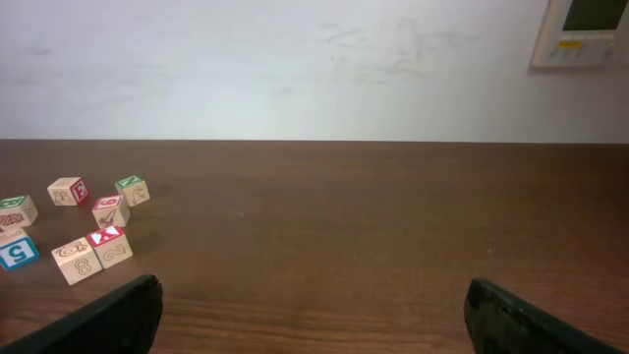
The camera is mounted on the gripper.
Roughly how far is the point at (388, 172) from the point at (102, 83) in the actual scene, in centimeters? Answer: about 56 cm
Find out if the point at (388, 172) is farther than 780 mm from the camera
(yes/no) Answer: no
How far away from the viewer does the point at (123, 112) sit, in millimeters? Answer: about 636 mm
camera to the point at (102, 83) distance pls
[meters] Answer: about 0.61 m
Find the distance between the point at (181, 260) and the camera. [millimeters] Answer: about 350 mm
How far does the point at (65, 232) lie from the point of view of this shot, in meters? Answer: about 0.40 m
